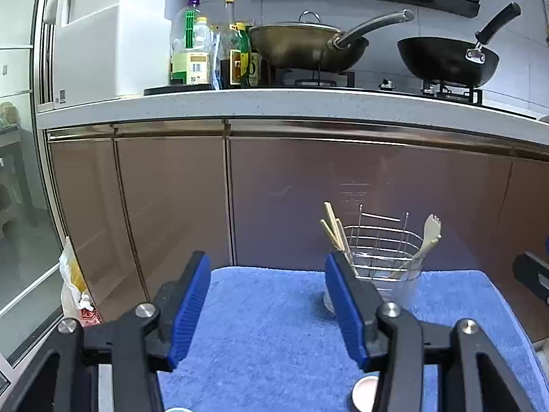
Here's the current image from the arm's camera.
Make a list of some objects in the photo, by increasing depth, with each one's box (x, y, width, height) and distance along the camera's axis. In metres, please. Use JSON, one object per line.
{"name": "metal wire utensil holder", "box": [344, 204, 79, 78], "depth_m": 0.485}
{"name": "frying pan", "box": [398, 3, 124, 85], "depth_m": 0.554}
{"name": "frying pan", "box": [248, 9, 167, 64], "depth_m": 0.597}
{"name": "plastic bag", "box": [59, 237, 42, 88], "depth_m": 0.696}

